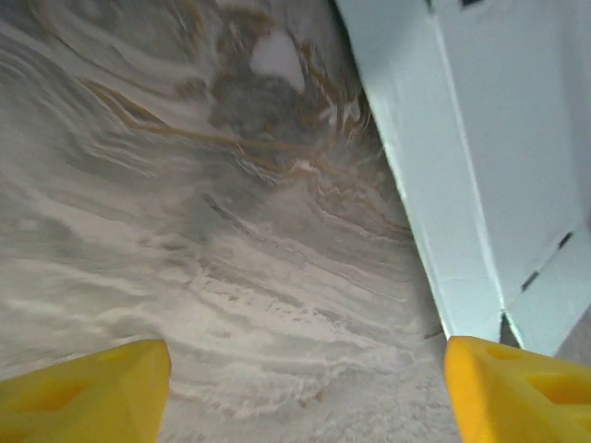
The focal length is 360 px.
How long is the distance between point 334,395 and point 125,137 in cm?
12.4

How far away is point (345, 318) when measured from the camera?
0.149m

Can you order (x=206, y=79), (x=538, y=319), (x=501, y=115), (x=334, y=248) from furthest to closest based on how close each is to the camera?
(x=538, y=319), (x=501, y=115), (x=334, y=248), (x=206, y=79)

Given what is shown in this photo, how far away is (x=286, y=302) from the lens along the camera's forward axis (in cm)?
13.2

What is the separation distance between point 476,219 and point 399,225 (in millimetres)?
37

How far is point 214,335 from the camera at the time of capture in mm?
118

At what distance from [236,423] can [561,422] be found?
0.331 ft

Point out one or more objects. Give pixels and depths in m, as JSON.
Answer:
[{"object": "paper box", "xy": [489, 138], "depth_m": 0.167}]

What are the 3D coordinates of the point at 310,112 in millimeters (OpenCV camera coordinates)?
(4, -40, 133)

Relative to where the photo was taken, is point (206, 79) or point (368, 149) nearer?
point (206, 79)

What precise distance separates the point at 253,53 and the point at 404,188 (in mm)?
79

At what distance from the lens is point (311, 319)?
139 millimetres

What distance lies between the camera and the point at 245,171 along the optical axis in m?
0.120

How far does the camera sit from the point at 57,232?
0.303ft

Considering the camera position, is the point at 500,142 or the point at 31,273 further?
the point at 500,142

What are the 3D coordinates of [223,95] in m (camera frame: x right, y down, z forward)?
(-0.024, -0.040, 0.114)

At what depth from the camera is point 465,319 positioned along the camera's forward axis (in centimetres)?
17.6

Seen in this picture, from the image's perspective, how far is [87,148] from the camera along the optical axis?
0.095m
